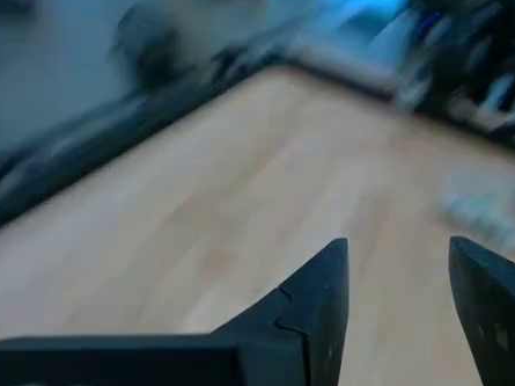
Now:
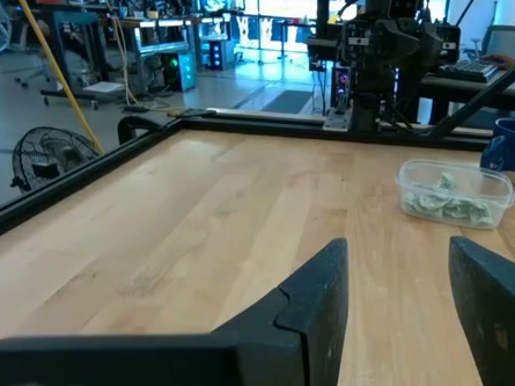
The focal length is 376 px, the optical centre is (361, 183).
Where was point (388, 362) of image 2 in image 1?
[389, 340]
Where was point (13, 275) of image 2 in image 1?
[144, 188]
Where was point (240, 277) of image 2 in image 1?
[299, 237]
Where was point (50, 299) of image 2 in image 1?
[169, 217]
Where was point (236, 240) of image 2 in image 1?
[301, 201]
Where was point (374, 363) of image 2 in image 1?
[379, 338]
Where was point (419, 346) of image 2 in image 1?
[415, 335]
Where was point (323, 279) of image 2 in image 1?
on the gripper
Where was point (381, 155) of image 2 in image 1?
[440, 141]
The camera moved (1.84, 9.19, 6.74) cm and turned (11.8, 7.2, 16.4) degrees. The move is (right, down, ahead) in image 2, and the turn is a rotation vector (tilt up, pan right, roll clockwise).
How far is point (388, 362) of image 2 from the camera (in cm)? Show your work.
In image 1: (389, 340)
Lens distortion: small
With the camera's turn undone = (389, 340) rotated by (-11.8, -7.2, -16.4) degrees = (402, 428)
Disparity in y = 428 - 362 = 66 px
Pixels from centre = 428 - 183 = 245 px
Depth = (focal length × move down - pixels from centre × move ahead) / disparity = (376 × 9.19 - 245 × 6.74) / 66 = (3455.44 - 1651.3) / 66 = 1804.14 / 66 = 27.3 cm
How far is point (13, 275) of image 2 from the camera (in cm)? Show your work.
In image 1: (144, 188)
Lens distortion: too large to triangulate
Depth by eye ≈ 32.5 cm
